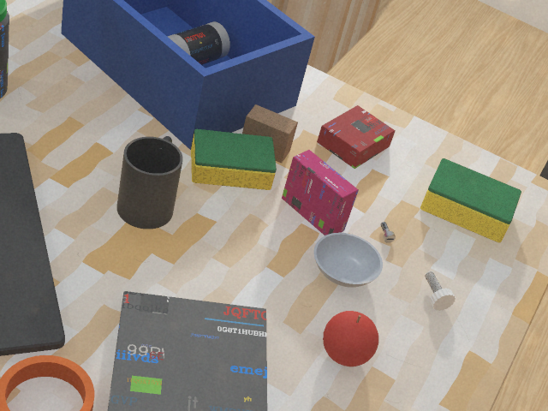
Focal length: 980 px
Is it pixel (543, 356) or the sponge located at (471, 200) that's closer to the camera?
the sponge located at (471, 200)
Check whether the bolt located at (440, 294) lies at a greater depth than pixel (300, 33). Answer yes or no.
no
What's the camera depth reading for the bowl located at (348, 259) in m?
about 1.20 m
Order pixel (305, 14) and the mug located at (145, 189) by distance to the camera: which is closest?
the mug located at (145, 189)
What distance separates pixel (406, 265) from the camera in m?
about 1.22 m
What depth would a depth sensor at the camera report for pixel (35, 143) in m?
about 1.25 m
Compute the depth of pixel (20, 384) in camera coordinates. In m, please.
about 0.98 m
